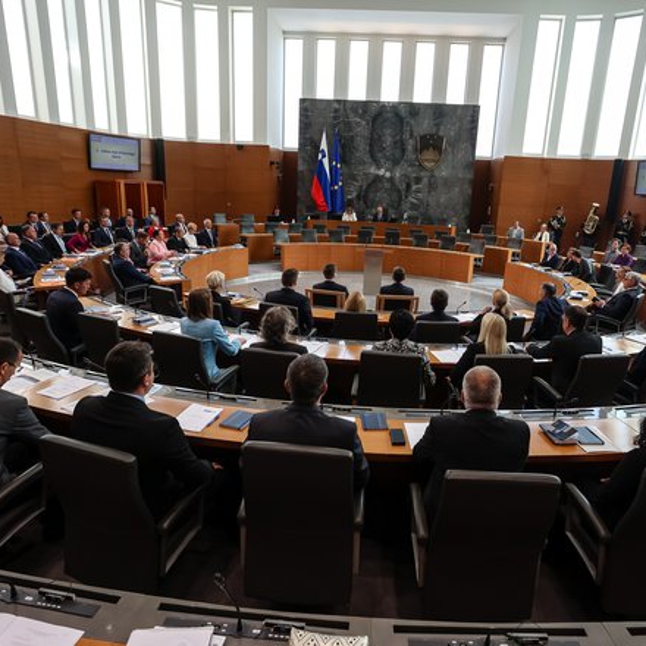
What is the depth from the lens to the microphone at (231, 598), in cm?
139.1
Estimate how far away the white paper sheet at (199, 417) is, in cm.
285.9
